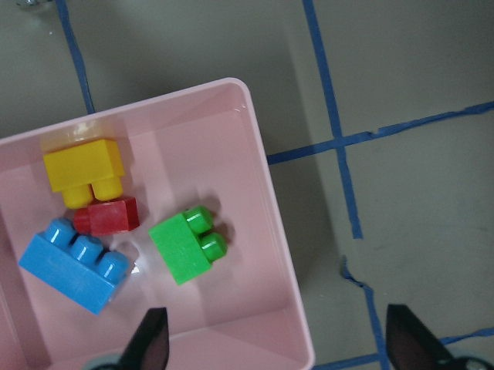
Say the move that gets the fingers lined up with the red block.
14.3 centimeters to the left and 0.6 centimeters up.
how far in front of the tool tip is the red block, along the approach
The red block: 19.4 centimeters.
